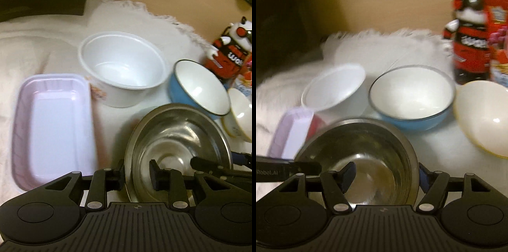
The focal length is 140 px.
the point at (x=73, y=105) z distance from camera:
24.9 cm.
distance from camera to the cream bowl located at (x=243, y=116):
32.0 cm.
relative depth the large white bowl located at (x=121, y=66) wrt the point at (x=221, y=147):
14.4 cm.
the lilac rectangular tray located at (x=53, y=128) z distance from camera:
22.9 cm.
the point at (x=210, y=97)/the point at (x=30, y=110) closer to camera:
The point at (x=30, y=110).
depth of the steel bowl located at (x=178, y=143):
18.6 cm.
the point at (x=21, y=104) depth (from camera):
19.7 cm.
